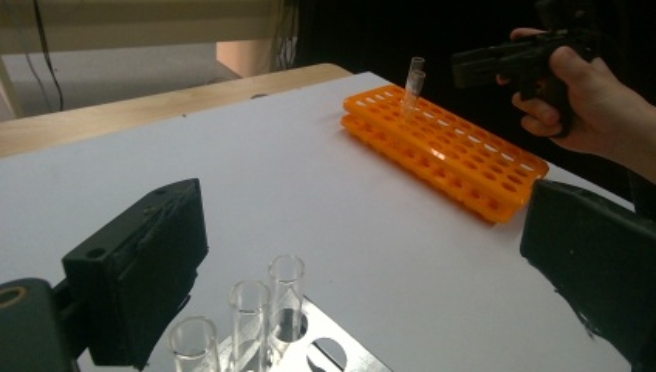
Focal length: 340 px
Question: For this image, determine the depth of the orange rack located at 457,158.
Answer: 0.381 meters

Question: Tell which is farther away: the spot at 304,152 or the spot at 573,272.
Answer: The spot at 304,152

Question: Which lies at the greater depth: the spot at 460,227 or the spot at 341,313?
Answer: The spot at 460,227

Question: Is the spot at 47,237 nearer the camera than the spot at 464,101, or is it the reverse?
Answer: The spot at 47,237

Question: I'd like the distance from the camera to the spot at 136,39.
Answer: 1.395 meters

Question: Using depth, how far is the orange rack located at 457,158 from the spot at 341,313?
Answer: 0.227 meters

